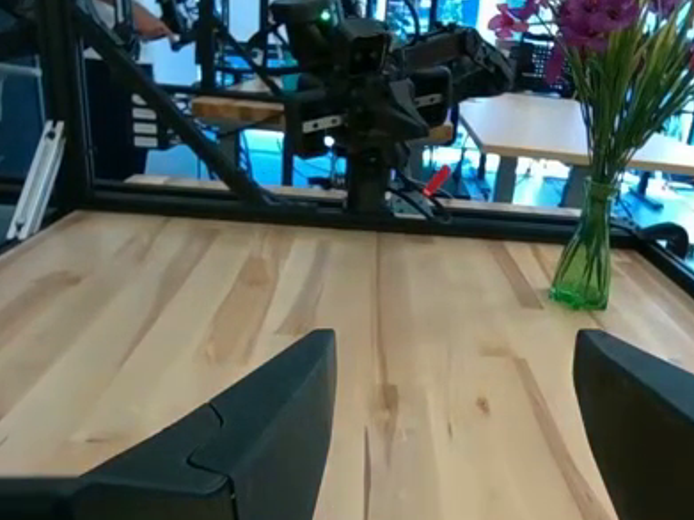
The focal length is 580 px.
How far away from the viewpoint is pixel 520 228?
0.744m

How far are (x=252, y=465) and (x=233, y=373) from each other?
37.6 cm

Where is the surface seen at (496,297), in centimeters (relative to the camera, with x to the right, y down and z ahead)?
(15.3, 3.8, 57.8)

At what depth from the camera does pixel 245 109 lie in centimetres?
173.8

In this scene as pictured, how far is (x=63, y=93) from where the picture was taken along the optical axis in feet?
2.301

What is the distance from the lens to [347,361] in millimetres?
452

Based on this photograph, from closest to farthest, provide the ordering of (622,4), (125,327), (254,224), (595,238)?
(622,4) → (125,327) → (595,238) → (254,224)

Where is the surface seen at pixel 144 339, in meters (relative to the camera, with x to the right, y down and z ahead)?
(-0.155, 0.062, 0.469)

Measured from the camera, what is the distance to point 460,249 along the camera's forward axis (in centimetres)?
70.6

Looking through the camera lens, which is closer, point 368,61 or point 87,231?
point 368,61

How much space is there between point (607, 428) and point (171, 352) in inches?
15.98

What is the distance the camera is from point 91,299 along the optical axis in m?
0.532

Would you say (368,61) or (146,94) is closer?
(368,61)

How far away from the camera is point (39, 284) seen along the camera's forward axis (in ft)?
1.803

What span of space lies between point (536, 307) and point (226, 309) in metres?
0.294

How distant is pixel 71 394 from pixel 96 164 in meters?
0.495

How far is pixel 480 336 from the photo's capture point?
498mm

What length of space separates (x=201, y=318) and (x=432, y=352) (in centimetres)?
19.6

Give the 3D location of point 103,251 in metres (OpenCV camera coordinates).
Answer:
(-0.251, -0.009, 0.635)

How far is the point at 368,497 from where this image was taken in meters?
0.319

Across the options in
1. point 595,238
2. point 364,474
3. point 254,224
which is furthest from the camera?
point 254,224

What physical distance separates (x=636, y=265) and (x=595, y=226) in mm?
176
